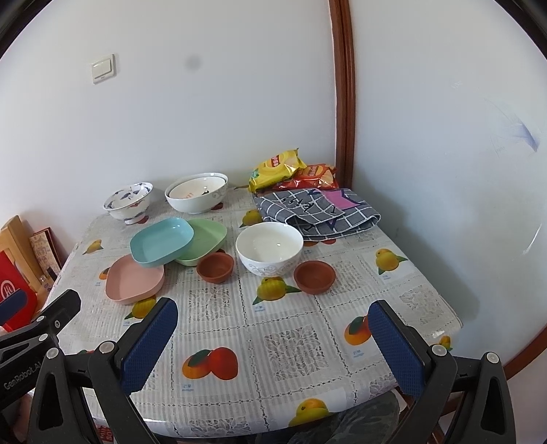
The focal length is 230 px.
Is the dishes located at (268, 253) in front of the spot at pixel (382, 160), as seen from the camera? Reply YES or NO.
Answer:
YES
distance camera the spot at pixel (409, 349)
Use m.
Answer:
0.064 meters
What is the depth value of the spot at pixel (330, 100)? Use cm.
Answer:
72.0 centimeters
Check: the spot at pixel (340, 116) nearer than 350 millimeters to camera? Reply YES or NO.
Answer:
NO
